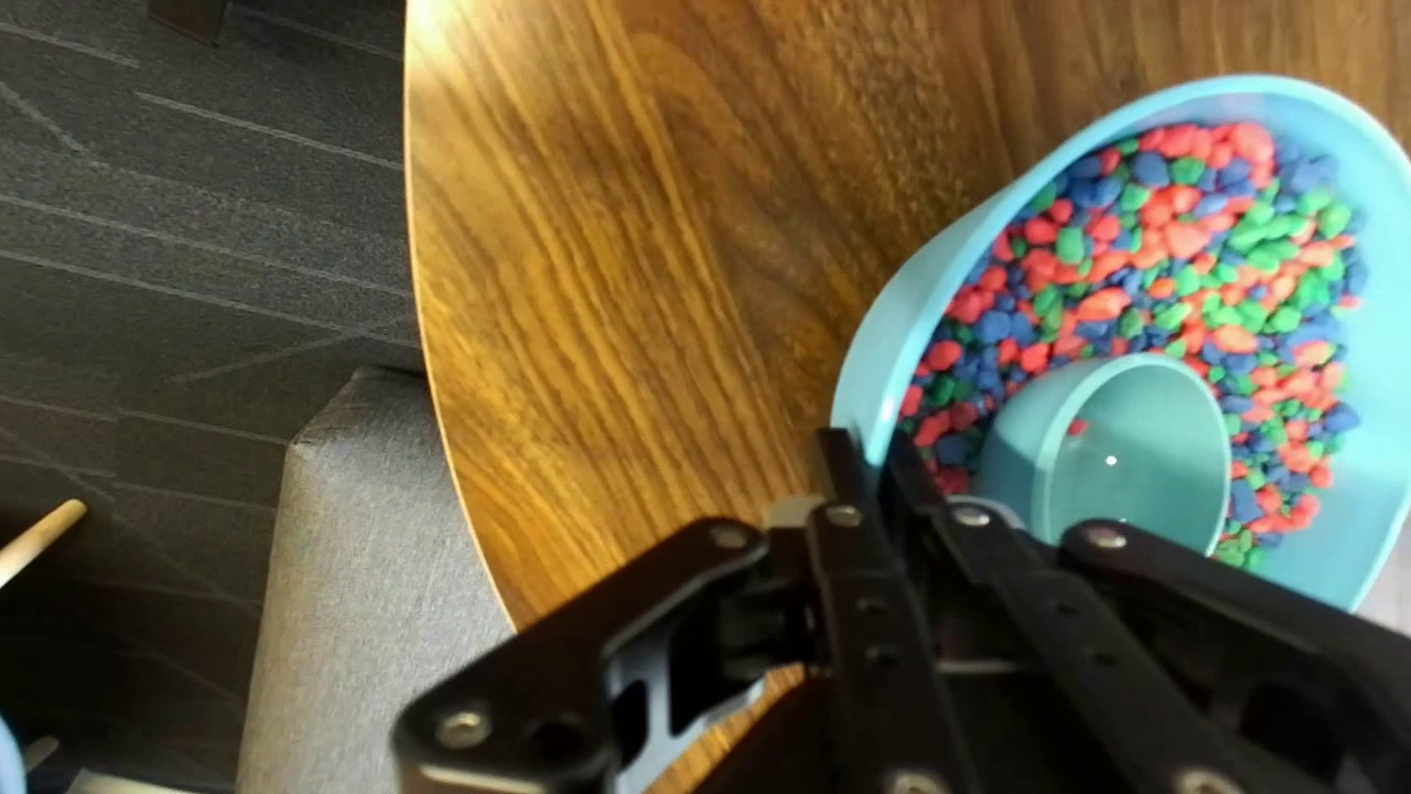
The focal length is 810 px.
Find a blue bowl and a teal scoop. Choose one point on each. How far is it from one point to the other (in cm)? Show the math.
Blue bowl: pixel (1378, 374), depth ~ 20.0 cm
Teal scoop: pixel (1142, 452), depth ~ 20.3 cm
Gap across the image ~ 6.0 cm
Depth gap = 20.3 - 20.0 = 0.3 cm
Total distance = sqrt(gap across the image**2 + depth gap**2) = sqrt(6.0**2 + 0.3**2) = 6.0 cm
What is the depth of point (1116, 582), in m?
0.11
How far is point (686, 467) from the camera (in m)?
0.25
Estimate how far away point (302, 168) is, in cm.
118.7
